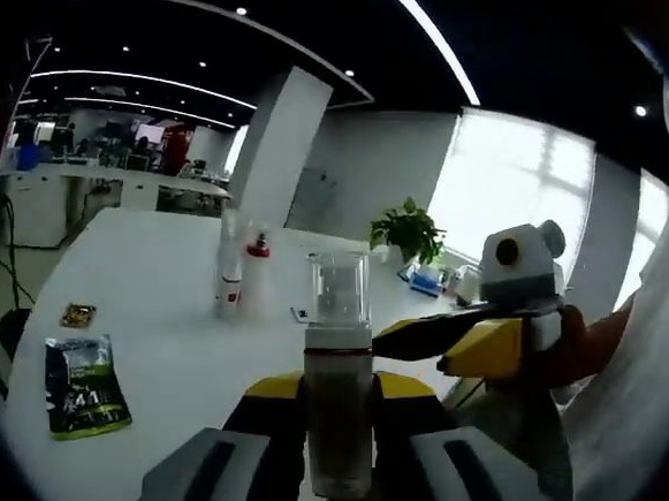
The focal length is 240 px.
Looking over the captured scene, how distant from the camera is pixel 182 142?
3282mm

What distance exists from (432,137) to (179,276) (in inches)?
116.96

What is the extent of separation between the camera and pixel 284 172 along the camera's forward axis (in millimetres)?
2891

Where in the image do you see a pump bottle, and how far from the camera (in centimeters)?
(337, 419), 8.0 centimeters

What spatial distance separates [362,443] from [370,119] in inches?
146.29

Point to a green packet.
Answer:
[84, 385]

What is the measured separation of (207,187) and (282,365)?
2.805 metres

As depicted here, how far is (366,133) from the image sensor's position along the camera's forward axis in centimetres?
317.9

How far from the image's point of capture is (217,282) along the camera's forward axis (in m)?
0.375

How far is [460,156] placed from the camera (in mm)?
2350

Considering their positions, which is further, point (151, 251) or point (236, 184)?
point (236, 184)

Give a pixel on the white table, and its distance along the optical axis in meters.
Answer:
(153, 350), 0.241 meters

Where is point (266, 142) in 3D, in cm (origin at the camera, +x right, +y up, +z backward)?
(-79.3, 127.2, -257.4)

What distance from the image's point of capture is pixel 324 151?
3.638 m

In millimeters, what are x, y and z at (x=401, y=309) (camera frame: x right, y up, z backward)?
(201, -176, -700)

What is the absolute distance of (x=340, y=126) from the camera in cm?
350.7

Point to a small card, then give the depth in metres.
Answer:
(301,313), 0.493 metres

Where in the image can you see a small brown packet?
[76,313]

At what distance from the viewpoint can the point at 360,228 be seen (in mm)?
3088

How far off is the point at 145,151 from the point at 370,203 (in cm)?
374.9

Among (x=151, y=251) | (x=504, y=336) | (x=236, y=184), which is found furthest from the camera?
(x=236, y=184)

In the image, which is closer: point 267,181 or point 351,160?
point 267,181
